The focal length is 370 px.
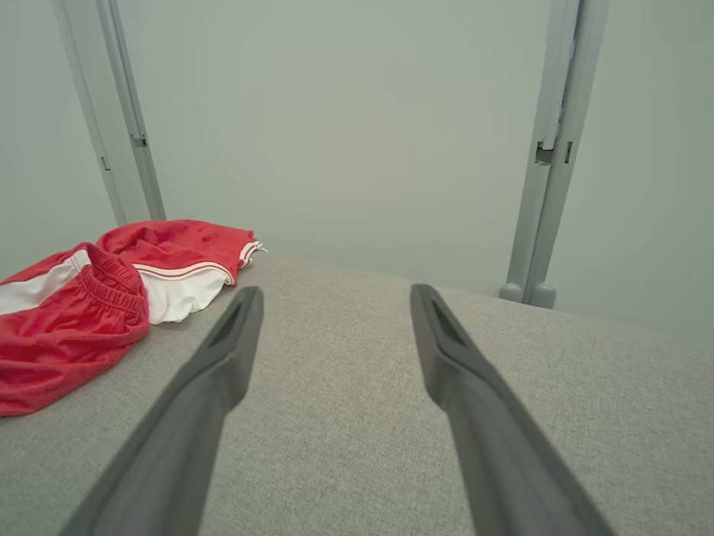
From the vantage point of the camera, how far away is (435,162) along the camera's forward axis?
2.272 ft

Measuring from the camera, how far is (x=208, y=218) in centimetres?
98.0

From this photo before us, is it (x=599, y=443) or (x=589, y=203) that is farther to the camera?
(x=589, y=203)

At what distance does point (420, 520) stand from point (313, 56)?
739mm

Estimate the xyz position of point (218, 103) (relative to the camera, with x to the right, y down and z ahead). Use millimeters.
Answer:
(-314, -375, 821)

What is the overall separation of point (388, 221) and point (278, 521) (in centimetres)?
62.5

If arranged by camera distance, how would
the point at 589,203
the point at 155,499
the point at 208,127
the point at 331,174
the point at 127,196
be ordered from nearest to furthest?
1. the point at 155,499
2. the point at 589,203
3. the point at 331,174
4. the point at 208,127
5. the point at 127,196

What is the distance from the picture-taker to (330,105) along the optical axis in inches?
28.54

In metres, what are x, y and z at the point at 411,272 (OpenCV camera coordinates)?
(0.114, 0.009, 0.800)

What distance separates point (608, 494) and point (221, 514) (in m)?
0.228

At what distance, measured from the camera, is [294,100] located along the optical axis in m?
0.748

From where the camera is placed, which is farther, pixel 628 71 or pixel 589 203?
pixel 589 203

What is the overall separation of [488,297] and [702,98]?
0.423m

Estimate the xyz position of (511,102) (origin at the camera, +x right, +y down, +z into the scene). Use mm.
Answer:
(244, -264, 611)

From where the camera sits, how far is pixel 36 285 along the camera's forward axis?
13.49 inches

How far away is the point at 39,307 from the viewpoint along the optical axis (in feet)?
1.103

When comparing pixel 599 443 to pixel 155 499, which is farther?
pixel 599 443

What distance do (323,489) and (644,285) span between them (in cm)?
66.5

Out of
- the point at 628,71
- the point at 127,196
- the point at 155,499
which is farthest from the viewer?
the point at 127,196

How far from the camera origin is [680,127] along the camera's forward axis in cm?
55.2

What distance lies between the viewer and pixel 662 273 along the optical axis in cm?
63.8

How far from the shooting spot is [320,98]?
2.381 feet

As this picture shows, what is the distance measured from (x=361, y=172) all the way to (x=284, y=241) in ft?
0.887
